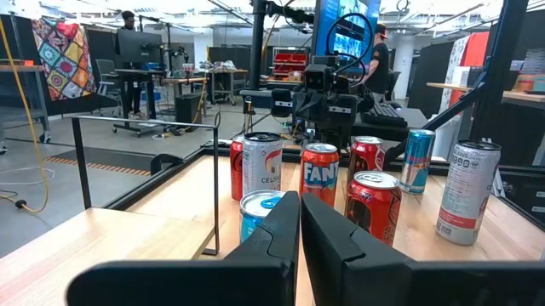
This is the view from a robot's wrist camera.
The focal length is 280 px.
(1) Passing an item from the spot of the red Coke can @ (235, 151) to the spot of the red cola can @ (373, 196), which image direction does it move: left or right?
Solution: right
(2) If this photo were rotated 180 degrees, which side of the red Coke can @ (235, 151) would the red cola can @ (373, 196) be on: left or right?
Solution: left
